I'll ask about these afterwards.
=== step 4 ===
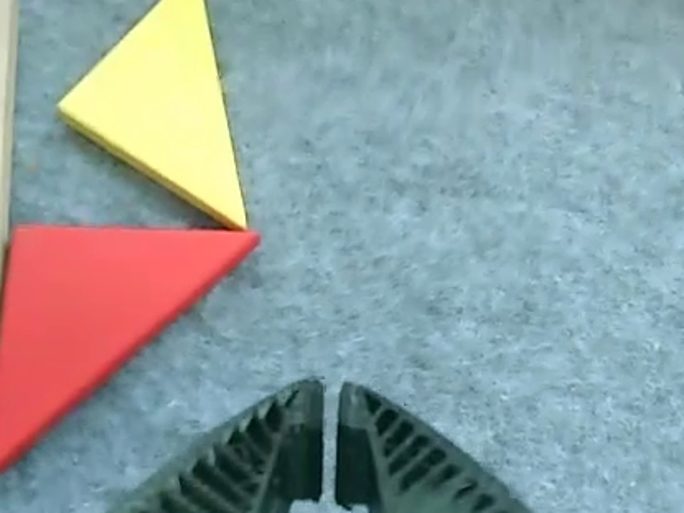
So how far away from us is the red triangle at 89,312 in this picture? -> 0.206m
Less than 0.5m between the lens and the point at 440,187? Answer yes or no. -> yes
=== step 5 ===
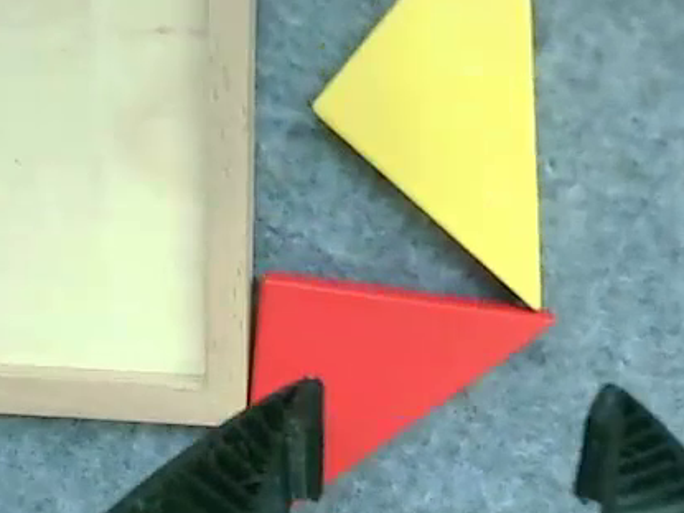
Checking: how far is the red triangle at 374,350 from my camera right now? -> 0.175m
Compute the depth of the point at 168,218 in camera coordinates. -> 0.180m
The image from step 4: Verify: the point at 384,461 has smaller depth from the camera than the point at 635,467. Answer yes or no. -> yes
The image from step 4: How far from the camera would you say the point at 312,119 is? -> 0.247m
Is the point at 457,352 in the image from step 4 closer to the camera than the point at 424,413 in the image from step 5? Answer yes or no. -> no
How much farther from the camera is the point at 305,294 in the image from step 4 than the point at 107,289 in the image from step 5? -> 0.041m
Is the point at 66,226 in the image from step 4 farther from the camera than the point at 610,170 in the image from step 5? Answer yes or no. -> yes
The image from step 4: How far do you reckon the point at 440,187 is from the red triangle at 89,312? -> 0.115m
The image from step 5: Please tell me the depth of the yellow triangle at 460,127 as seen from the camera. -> 0.166m
